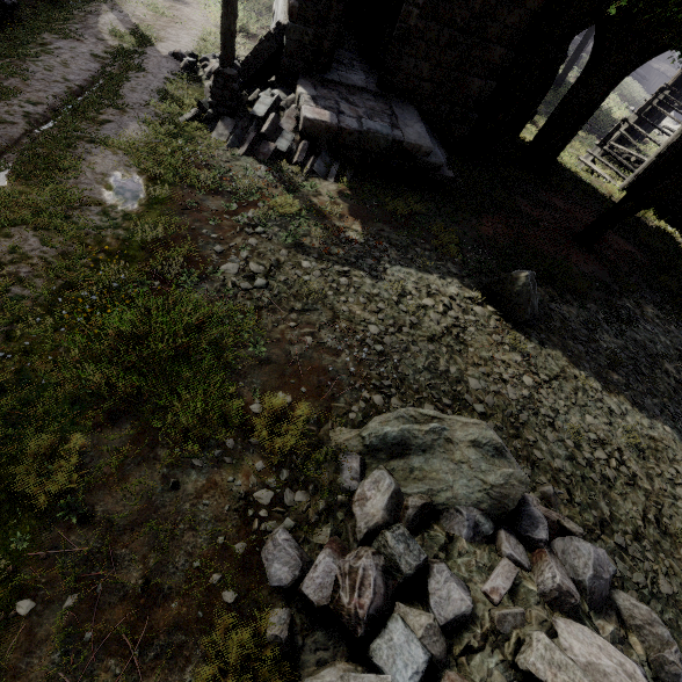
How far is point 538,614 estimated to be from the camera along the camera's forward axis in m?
3.64

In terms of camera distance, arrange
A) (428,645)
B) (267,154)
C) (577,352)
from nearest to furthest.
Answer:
(428,645) → (577,352) → (267,154)

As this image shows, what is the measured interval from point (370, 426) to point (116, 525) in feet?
9.14

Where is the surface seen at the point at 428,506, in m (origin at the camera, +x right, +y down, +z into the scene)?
(0.95, 1.80, 4.15)

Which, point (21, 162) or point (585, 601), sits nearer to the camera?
point (585, 601)

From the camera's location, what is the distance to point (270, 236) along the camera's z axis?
22.3 ft

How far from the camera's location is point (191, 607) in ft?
10.8

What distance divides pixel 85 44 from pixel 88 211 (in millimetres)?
7102

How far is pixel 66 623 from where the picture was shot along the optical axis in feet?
9.83

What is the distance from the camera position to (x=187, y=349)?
4.81 metres

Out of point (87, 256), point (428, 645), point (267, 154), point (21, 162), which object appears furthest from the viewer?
point (267, 154)

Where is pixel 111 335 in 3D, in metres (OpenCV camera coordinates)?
(-2.75, -0.07, 4.36)

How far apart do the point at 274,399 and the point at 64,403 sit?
227 centimetres

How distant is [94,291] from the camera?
480cm

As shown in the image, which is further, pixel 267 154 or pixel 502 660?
pixel 267 154

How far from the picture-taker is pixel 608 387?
737 centimetres

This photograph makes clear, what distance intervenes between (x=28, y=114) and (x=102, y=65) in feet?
9.68

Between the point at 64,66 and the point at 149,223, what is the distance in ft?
19.3

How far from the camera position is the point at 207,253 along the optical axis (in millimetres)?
6098

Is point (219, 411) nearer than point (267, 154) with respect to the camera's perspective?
Yes

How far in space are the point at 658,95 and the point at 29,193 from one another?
23131 mm

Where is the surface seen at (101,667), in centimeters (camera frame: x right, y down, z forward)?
(-187, 254, 291)

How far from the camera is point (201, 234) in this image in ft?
20.8
